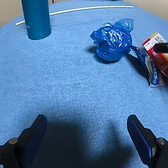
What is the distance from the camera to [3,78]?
0.197 metres

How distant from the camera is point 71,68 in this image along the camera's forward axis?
0.218 metres

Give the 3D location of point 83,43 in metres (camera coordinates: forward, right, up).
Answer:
(0.268, -0.001, 0.090)

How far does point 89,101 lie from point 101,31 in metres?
0.119

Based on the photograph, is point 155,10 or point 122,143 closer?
point 122,143

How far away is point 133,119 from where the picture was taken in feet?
0.335

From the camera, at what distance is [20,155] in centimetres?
6.2

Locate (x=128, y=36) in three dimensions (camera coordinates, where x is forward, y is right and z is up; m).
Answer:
(0.202, 0.081, 0.086)

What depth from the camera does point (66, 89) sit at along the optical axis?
19.0 centimetres

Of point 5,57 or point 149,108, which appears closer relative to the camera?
point 149,108

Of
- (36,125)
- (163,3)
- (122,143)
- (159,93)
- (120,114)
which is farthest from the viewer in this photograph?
(163,3)

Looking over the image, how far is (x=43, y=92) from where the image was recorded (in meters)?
0.184

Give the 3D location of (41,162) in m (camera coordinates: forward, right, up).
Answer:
(0.121, -0.052, -0.095)

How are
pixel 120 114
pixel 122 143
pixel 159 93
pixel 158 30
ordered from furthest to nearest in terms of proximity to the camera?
pixel 158 30, pixel 159 93, pixel 120 114, pixel 122 143

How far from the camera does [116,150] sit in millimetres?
136

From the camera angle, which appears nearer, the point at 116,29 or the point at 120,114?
the point at 120,114

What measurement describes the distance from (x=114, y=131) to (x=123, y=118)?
23mm

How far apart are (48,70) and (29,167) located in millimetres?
158

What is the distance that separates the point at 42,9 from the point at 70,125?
0.250 metres

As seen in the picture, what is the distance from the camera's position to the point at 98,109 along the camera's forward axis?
171 millimetres

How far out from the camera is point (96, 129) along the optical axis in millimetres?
154

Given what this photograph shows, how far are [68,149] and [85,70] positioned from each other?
0.135m

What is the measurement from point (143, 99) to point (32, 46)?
25.6 centimetres
